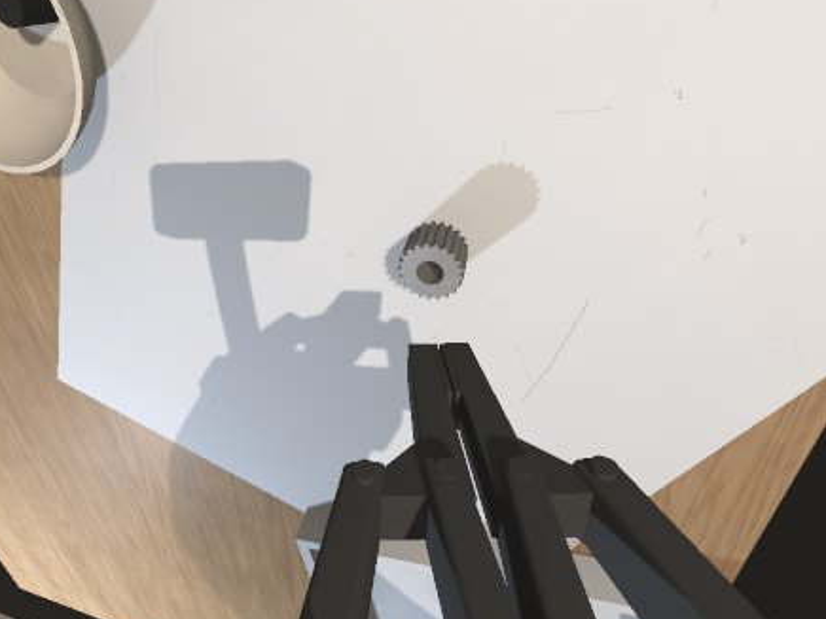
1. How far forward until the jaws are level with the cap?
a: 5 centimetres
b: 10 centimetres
b
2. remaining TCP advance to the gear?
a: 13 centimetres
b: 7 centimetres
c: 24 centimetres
b
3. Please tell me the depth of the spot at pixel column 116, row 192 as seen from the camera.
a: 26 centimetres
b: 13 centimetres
a
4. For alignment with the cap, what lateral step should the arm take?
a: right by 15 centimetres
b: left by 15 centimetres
b
